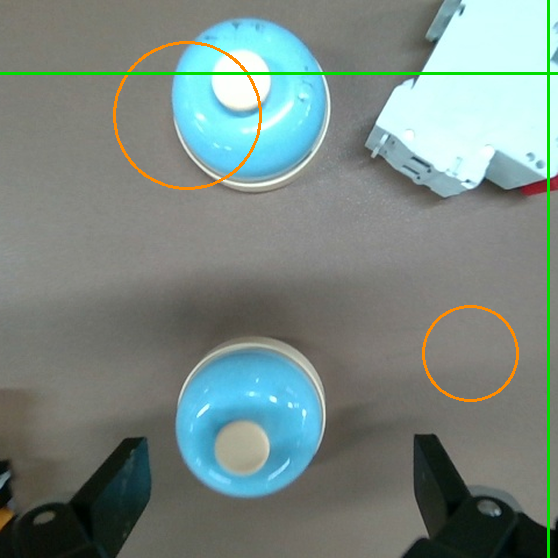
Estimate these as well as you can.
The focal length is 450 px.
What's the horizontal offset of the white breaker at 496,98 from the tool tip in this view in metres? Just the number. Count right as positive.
0.076
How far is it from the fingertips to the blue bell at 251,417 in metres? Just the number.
0.015
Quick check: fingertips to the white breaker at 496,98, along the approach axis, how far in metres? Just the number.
0.006
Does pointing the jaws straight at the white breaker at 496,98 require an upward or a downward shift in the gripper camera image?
up
